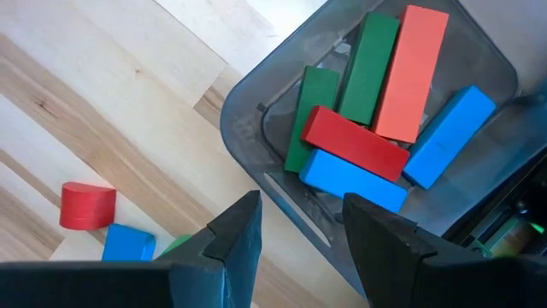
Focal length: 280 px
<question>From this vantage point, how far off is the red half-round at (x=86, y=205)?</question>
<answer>20.2 centimetres</answer>
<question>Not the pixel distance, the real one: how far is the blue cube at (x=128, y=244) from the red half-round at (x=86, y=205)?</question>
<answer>4.2 centimetres</answer>
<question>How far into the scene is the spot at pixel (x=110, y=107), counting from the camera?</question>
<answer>21.4 centimetres</answer>
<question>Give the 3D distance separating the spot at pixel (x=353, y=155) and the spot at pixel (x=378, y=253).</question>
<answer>11.4 centimetres</answer>
